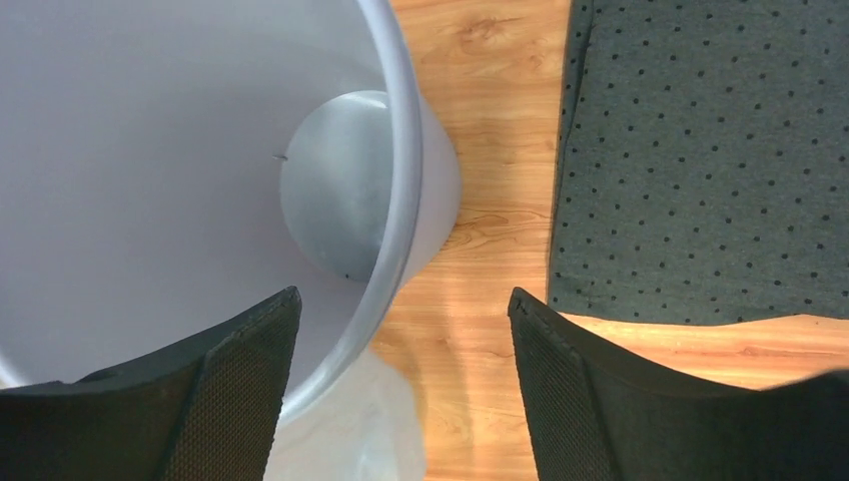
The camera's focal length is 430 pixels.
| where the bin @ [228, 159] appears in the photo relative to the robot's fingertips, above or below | above |
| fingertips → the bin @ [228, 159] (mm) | 278 |
